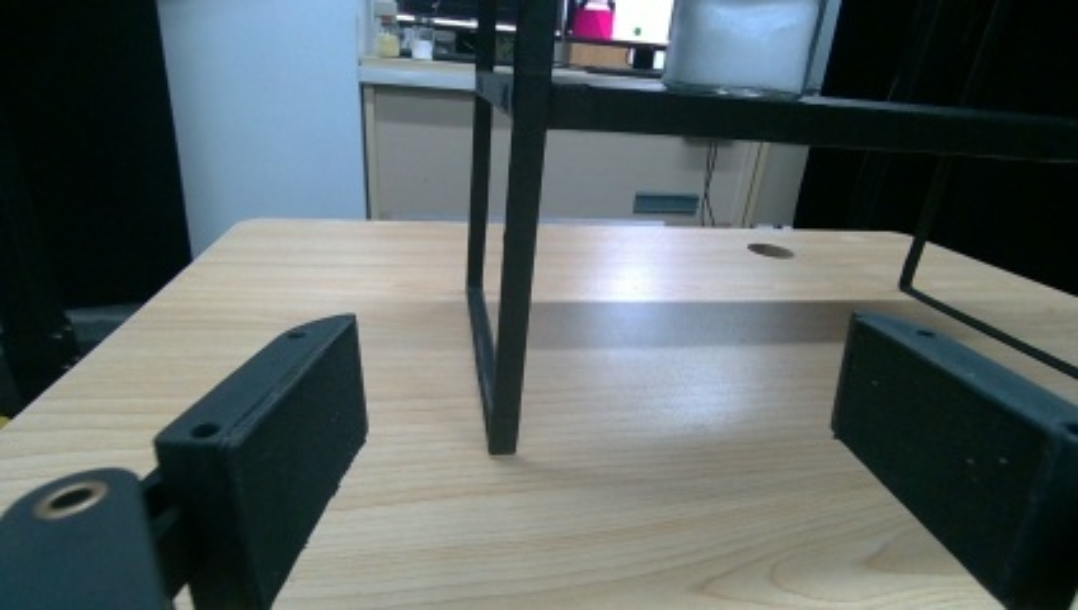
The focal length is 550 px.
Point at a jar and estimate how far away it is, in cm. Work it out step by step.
Location: (743, 41)
Edge pixels: (669, 48), (812, 48)
Size in the image = 812 - 669 = 143 px
Physical size ≈ 5.9 cm
Depth = focal length × physical size / size in the image = 550 × 5.9 / 143 = 22.7 cm
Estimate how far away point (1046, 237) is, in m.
1.203
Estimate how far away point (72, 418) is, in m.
0.274
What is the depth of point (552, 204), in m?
1.715
